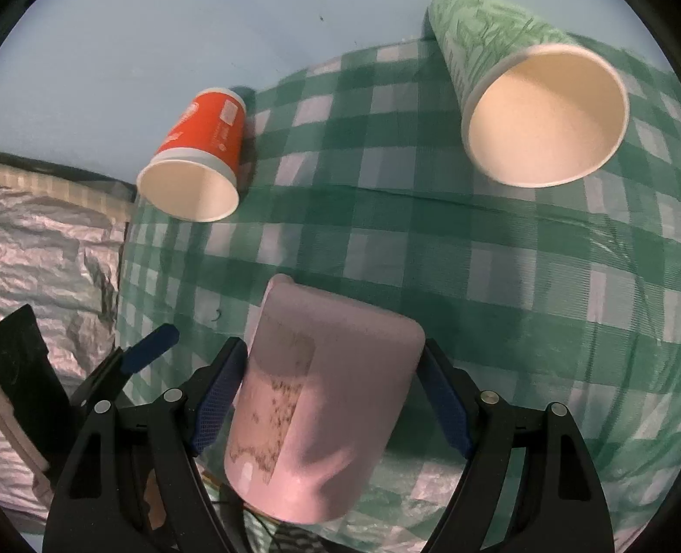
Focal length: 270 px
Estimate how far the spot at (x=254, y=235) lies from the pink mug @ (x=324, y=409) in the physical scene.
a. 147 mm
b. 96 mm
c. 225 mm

a. 147 mm

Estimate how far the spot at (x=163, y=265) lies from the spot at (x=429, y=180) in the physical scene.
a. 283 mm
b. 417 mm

a. 283 mm

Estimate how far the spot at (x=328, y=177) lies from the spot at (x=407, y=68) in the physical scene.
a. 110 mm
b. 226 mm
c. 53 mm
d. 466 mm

a. 110 mm

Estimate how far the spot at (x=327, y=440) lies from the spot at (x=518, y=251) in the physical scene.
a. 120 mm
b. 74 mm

a. 120 mm

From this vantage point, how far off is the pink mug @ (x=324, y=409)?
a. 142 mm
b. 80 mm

b. 80 mm

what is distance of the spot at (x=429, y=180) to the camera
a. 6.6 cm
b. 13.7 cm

b. 13.7 cm

